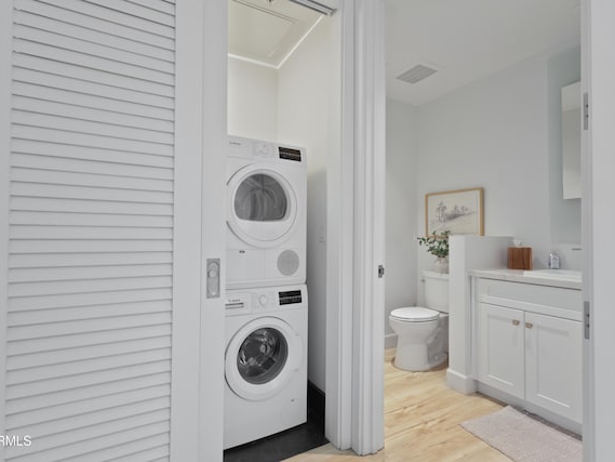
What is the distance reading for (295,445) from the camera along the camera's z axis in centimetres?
183

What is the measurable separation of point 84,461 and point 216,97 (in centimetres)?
139

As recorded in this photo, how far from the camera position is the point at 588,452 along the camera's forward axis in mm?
622

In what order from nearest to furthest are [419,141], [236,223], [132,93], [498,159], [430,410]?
[132,93]
[236,223]
[430,410]
[498,159]
[419,141]

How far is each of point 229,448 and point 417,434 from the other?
1048 mm

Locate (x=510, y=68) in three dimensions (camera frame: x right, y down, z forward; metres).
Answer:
(1.71, -1.36, 2.89)

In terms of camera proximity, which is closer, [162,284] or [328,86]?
[162,284]

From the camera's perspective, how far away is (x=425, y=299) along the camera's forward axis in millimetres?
3439

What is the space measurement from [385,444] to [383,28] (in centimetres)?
226

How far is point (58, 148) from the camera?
43.1 inches

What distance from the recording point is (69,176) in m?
1.11

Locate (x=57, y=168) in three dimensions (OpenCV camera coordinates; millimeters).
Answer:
(-822, -206, 1091)

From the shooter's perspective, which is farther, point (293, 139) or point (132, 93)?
point (293, 139)

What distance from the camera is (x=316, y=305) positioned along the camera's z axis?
2.19 metres

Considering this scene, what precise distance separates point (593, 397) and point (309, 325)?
184cm

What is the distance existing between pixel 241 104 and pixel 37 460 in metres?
2.46

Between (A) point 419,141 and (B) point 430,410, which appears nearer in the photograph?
(B) point 430,410

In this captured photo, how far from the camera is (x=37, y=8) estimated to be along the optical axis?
1.06 metres

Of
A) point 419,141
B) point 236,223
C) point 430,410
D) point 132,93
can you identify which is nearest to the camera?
point 132,93

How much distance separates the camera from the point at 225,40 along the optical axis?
140 cm

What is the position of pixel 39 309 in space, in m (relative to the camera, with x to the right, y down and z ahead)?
(-0.86, 0.25, 1.06)

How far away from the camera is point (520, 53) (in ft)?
8.90

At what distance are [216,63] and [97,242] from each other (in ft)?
2.75
